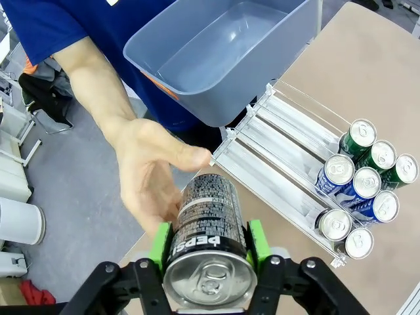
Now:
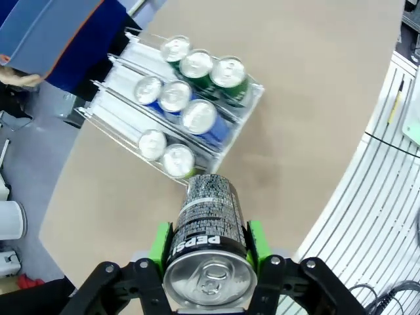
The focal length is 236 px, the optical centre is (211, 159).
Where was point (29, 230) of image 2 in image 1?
[47, 238]
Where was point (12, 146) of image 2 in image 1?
[43, 148]
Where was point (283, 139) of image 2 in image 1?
[404, 221]
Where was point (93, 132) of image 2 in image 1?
hidden
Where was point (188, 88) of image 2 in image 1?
[377, 178]
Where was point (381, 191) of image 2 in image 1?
out of view
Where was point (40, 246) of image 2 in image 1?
[56, 259]
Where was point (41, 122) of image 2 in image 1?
[82, 133]
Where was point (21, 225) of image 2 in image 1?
[38, 232]
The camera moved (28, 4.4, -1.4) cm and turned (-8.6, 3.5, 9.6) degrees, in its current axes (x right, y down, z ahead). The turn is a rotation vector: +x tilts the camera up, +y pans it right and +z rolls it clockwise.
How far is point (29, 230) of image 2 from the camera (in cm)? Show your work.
Match in image 1: (47, 238)
Lens distortion: too large to triangulate
Depth by eye ≈ 174.0 cm
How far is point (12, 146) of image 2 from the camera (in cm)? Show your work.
Match in image 1: (43, 148)
Lens distortion: too large to triangulate
Depth by eye ≈ 196.0 cm
